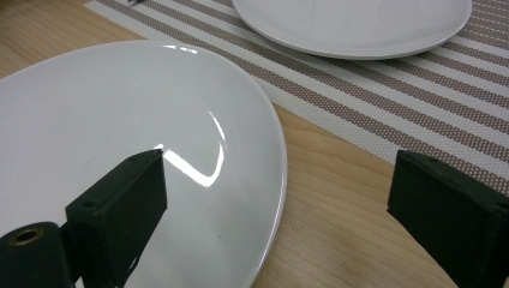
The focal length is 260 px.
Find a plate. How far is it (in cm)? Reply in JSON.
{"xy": [345, 29], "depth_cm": 21.7}
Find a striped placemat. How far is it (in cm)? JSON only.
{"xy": [421, 103], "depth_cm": 17.3}
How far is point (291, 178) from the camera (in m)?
0.147
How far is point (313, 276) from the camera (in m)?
0.118
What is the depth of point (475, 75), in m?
0.187
